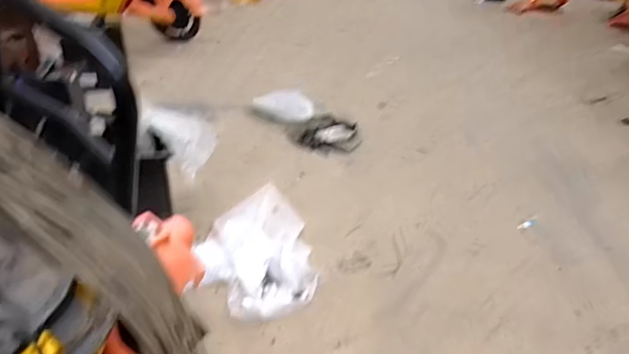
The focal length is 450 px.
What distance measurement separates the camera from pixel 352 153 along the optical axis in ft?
5.838

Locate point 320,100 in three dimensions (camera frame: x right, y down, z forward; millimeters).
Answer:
(30, -379, 2215)

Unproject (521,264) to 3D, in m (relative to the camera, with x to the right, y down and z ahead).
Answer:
(0.550, 0.233, 1.184)

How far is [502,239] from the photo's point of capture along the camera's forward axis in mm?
1269

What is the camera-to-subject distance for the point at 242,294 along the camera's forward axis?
1.069 meters

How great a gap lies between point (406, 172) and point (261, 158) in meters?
0.540

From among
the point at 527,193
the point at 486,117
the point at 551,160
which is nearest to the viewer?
the point at 527,193

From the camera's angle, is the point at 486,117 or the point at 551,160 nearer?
the point at 551,160

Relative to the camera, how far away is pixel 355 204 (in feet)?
4.942

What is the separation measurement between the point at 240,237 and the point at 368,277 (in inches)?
14.37

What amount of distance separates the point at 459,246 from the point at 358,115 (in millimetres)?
1012

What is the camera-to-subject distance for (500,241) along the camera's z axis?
49.82 inches

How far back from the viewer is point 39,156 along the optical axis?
40.2 centimetres

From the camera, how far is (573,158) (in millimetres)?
1655

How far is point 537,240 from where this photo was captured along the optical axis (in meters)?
1.268

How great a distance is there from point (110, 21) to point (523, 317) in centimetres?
235.7

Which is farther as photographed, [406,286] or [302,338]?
[406,286]

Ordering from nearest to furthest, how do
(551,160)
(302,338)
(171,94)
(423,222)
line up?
(302,338) → (423,222) → (551,160) → (171,94)

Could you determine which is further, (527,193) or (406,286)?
(527,193)

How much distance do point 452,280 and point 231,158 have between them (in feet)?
2.906

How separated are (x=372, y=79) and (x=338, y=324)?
5.178ft

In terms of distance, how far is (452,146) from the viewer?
1768 mm

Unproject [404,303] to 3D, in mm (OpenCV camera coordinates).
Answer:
(218, 308, 1085)
